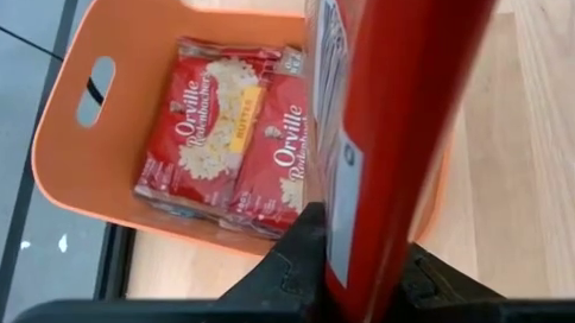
range to the point at (208,190) ... 32.3 cm
more distant of the point at (197,120) / the point at (29,204) ... the point at (29,204)
the point at (228,107) distance to camera ... 33.8 cm
nearer the camera, the point at (223,27) or the point at (519,198) ... the point at (519,198)
distance from camera to the point at (551,61) ... 30.9 cm
